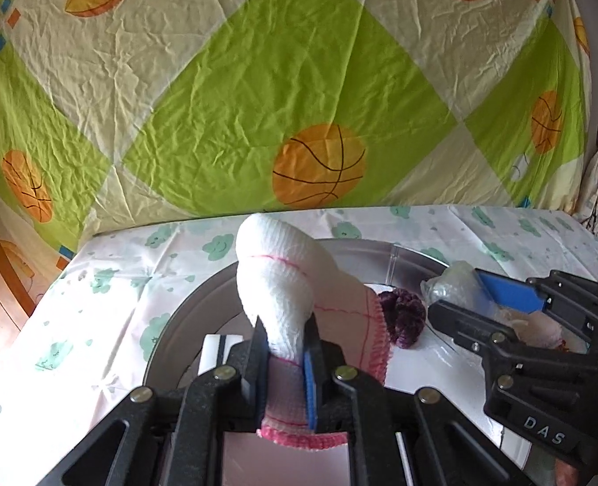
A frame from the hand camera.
Question: I want to know how far pixel (294, 61) is from the cloud-print tablecloth at (116, 287). Use centimeters.
Answer: about 38.1 cm

Question: I want to know how far pixel (122, 334) is from pixel (446, 97). Use centimeters.
Answer: about 54.8 cm

Question: I want to know how far pixel (253, 171) is from pixel (392, 55). Use centimeters.
Answer: about 26.9 cm

Question: I want to know how far pixel (423, 382) is from pixel (195, 32). Use centimeters.
Answer: about 46.0 cm

Question: distance from camera to the cloud-print tablecloth at (116, 287), in centimeters?
Answer: about 30.1 cm

